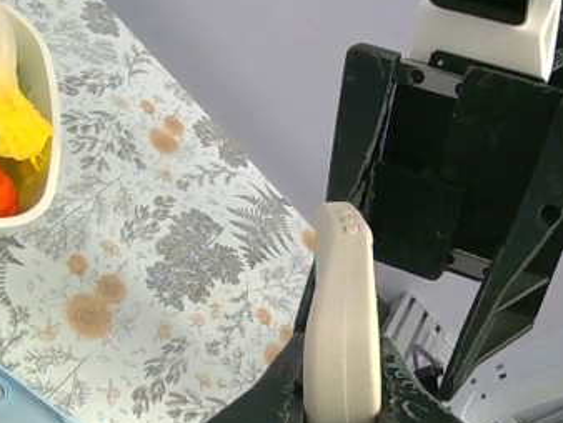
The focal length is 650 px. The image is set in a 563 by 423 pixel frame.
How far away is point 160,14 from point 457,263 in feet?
2.545

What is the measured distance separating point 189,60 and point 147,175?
0.884ft

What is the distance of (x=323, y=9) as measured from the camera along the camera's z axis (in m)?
0.860

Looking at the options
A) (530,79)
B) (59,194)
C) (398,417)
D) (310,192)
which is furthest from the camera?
(310,192)

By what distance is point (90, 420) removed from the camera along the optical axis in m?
0.555

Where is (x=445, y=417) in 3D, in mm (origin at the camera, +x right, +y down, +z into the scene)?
(24, 30, 90)

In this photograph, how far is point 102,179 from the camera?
28.72 inches

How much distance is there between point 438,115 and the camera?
27.6 cm

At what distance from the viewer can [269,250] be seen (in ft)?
2.724

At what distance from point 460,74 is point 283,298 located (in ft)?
1.824

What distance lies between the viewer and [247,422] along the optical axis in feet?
0.296

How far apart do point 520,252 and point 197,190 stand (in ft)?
2.003

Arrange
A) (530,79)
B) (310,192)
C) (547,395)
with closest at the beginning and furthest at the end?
1. (530,79)
2. (547,395)
3. (310,192)

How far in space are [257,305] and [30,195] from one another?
28.9 centimetres

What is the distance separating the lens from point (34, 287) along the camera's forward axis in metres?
0.599

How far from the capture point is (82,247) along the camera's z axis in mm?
657

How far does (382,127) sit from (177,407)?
1.423 ft

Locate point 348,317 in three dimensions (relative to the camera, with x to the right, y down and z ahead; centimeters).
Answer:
(1.1, 1.8, 10.6)

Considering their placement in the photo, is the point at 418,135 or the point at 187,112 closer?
the point at 418,135

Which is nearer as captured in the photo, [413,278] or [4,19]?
[4,19]

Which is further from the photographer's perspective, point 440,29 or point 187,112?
point 187,112

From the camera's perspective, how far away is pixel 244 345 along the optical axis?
0.710 m

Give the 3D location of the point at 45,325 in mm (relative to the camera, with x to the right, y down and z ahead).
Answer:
(-205, 101, 584)
